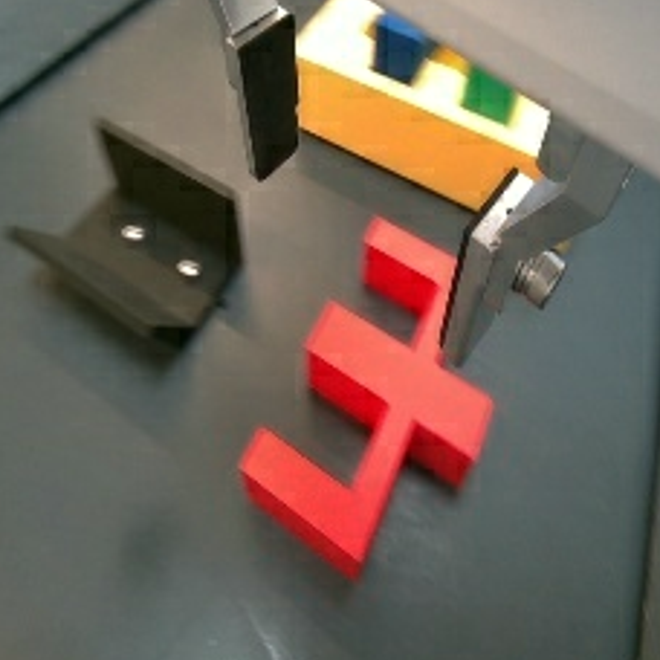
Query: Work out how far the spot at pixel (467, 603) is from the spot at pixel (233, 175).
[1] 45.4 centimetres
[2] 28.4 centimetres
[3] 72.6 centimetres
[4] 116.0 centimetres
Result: [2]
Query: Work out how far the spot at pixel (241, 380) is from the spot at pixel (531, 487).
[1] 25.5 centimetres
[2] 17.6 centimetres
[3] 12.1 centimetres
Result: [2]
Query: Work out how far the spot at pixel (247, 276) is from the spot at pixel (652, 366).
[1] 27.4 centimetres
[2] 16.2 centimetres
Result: [1]
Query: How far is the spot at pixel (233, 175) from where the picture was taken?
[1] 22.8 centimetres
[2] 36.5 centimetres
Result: [2]
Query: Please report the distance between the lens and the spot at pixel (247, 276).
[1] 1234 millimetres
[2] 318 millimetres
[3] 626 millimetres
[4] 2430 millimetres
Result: [2]
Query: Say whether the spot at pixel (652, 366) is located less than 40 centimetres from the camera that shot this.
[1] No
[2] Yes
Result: [2]
